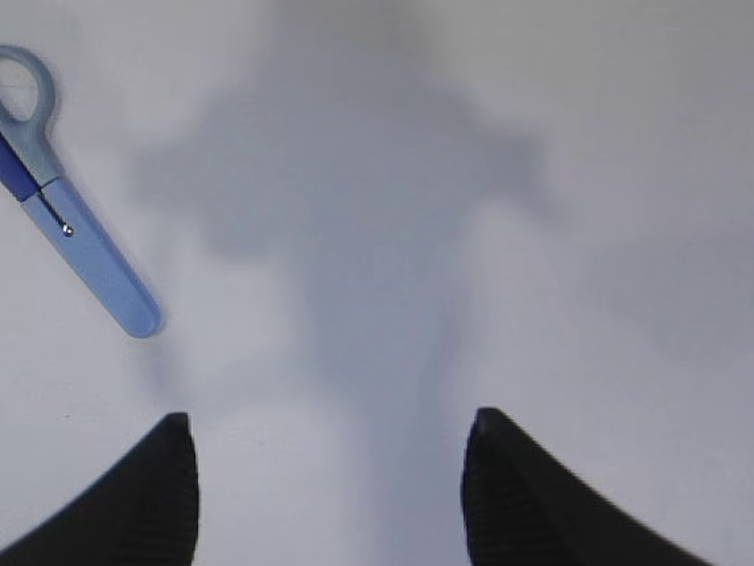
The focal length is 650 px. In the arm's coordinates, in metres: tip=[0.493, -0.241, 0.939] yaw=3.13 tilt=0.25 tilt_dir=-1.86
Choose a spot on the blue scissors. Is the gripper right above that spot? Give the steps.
Blue scissors: at (34, 184)
Spot straight below the gripper: (295, 289)
Gap right in the picture ≈ -0.099 m
Gap up in the picture ≈ 0.043 m
Picture right, in the arm's axes = (cos(yaw), sin(yaw)) = (cos(3.13), sin(3.13)) = (-1.000, 0.012)
Picture up, in the arm's axes = (-sin(yaw), cos(yaw)) = (-0.012, -1.000)
Move = gap right * picture right + gap up * picture up = -0.099 * (-1.000, 0.012) + 0.043 * (-0.012, -1.000) = (0.098, -0.044) m
Target = tip + move = (0.493, -0.241) + (0.098, -0.044) = (0.591, -0.285) m
Distance to move = sqrt(0.098^2 + (-0.044)^2) = 0.107 m
Lined up (within 0.02 m)? 0.107 >= 0.02, so no
